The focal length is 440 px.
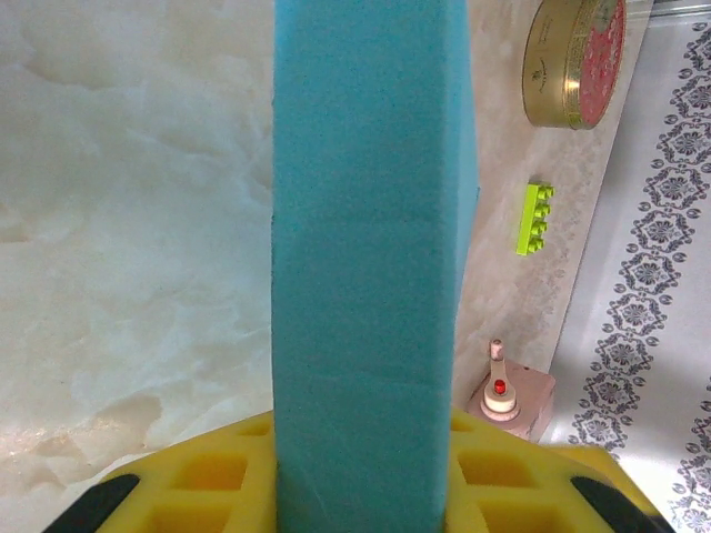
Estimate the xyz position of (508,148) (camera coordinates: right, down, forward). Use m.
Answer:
(0.121, -0.092, 0.329)

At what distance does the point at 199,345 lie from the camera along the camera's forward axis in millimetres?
170

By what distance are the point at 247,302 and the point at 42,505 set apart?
9.5 centimetres

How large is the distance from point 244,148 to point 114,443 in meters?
0.116

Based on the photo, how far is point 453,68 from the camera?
5.4cm

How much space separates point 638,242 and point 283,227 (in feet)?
2.251

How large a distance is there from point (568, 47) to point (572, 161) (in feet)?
0.610

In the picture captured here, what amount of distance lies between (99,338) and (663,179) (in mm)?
696

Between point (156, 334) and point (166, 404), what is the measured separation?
1.19 inches

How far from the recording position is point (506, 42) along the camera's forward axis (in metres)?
0.286

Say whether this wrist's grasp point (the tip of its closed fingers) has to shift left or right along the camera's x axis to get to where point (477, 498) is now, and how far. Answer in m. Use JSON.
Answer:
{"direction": "right", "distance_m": 0.017}

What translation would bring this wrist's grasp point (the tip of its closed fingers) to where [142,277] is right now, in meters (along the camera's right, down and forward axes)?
(-0.070, -0.032, 0.052)

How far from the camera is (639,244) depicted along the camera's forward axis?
0.605m

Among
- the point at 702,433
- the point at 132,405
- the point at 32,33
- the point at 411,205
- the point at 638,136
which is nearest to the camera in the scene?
the point at 411,205

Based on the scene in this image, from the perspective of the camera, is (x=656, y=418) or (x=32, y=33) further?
(x=656, y=418)

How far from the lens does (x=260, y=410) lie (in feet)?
0.668

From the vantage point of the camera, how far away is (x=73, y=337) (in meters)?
0.134

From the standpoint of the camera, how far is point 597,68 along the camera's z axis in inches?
12.53

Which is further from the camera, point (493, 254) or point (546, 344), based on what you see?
point (546, 344)

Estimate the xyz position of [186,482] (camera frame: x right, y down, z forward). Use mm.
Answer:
(-25, 33, 68)

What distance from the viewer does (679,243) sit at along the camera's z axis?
57.7 cm

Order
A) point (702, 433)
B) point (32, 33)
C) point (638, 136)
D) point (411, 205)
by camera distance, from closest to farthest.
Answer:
point (411, 205), point (32, 33), point (702, 433), point (638, 136)

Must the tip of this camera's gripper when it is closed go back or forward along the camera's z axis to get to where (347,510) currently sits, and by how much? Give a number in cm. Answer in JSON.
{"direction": "back", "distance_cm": 3.1}

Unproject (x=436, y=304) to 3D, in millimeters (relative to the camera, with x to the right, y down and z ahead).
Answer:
(11, 4, 56)

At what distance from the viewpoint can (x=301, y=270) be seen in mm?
61

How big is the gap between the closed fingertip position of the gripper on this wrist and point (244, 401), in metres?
0.114
